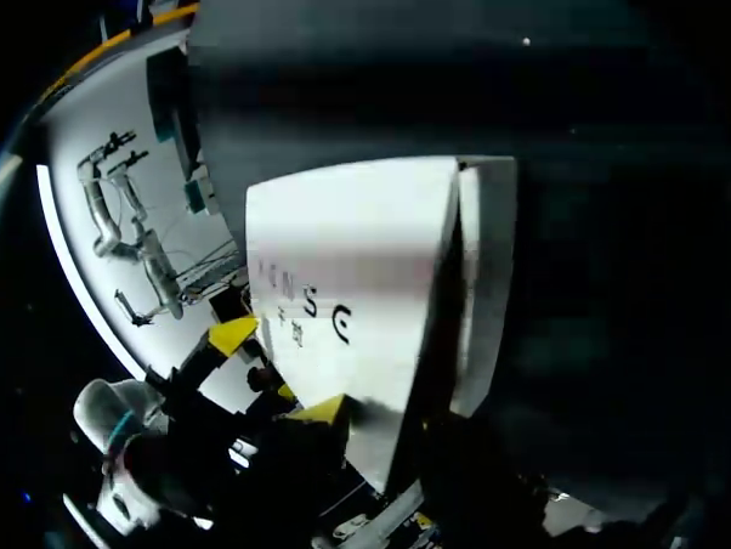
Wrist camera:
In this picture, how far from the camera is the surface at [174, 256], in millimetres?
The depth is 2250 millimetres.
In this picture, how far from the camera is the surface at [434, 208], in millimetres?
The depth is 65 millimetres.
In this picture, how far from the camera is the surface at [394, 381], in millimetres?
The depth is 86 millimetres.
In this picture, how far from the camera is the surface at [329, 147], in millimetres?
The depth is 154 millimetres.
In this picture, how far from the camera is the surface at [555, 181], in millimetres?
The depth is 67 millimetres.
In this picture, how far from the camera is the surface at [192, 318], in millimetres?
The depth is 2609 millimetres.
